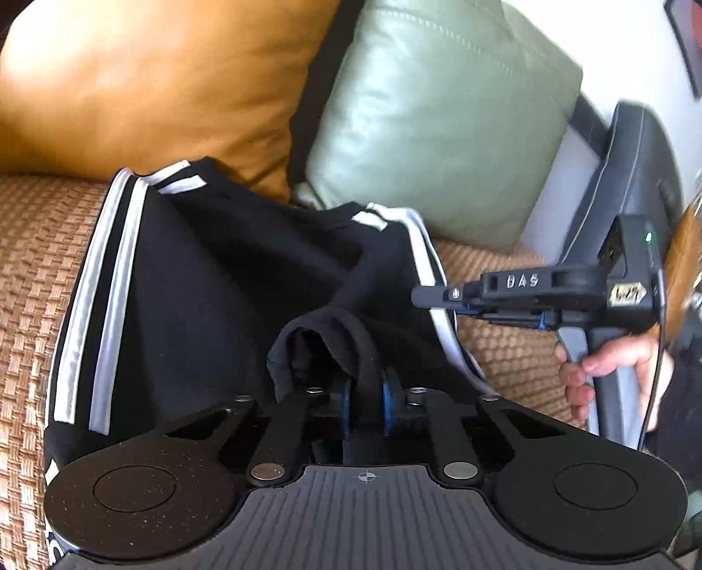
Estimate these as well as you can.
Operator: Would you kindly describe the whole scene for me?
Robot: A black garment with white stripes lies on a tan woven surface, with an orange cushion and a green cushion behind it. A dark gripper reaches in from the bottom of the view. On the right, a person's hand holds another dark device with a grey handle.
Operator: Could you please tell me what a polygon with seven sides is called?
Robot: A heptagon
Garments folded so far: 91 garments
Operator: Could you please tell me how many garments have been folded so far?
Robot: So far, 91 garments have been folded.
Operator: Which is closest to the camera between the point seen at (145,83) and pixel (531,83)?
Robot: Going with the point seen at (145,83).
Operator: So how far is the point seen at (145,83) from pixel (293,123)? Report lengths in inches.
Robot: Roughly 7.2 in in a straight line.
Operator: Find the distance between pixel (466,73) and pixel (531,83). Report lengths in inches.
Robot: Estimated: 4.8 in.
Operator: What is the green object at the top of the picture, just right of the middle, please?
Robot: A green cushion
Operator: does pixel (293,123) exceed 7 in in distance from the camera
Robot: Yes
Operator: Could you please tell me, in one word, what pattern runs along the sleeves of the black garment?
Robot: Stripes
